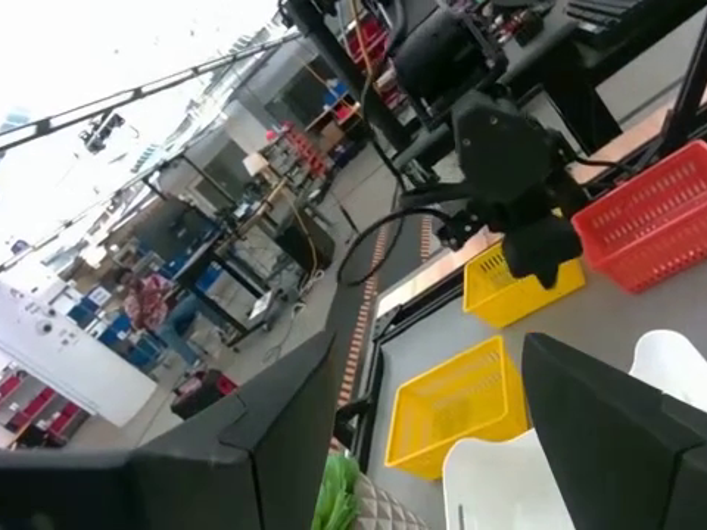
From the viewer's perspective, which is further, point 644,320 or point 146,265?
point 146,265

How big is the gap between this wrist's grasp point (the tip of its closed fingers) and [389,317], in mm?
738

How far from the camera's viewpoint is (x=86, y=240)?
4359mm

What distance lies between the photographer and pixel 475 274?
0.669 m

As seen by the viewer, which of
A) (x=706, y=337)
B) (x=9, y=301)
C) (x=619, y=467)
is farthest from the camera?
(x=9, y=301)

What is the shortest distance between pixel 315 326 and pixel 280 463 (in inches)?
142.93

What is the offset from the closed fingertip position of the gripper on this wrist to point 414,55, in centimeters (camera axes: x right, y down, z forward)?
(3.2, -19.1, 27.7)

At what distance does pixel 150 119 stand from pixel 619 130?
13.892 ft

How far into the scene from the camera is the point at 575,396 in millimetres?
78

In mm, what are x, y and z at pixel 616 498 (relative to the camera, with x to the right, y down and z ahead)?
(39, 35, 67)

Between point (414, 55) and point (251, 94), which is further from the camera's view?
point (251, 94)

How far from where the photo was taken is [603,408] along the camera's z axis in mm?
70

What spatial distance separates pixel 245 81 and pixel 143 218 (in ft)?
5.149

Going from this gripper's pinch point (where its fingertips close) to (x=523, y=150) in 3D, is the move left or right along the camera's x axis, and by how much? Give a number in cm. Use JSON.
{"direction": "right", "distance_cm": 10.6}

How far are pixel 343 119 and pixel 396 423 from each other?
4.606m

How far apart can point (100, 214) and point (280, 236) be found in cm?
156.2

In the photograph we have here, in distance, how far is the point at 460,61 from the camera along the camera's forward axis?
380mm

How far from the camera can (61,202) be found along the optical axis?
13.926 feet

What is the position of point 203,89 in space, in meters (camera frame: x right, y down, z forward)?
(-1.351, -1.603, 4.452)

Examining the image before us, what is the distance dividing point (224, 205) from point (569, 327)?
4.386 meters

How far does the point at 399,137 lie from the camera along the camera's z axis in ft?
3.574

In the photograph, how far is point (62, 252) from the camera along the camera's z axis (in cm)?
431.6

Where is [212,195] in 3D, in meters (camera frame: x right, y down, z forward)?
(-1.303, -0.653, 4.566)

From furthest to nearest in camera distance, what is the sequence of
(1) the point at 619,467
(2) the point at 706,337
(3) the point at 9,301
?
(3) the point at 9,301, (2) the point at 706,337, (1) the point at 619,467

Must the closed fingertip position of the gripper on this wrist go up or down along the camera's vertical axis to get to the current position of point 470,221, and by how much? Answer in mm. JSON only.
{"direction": "up", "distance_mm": 61}

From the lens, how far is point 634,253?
44.8cm

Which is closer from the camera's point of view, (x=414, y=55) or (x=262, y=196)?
(x=414, y=55)
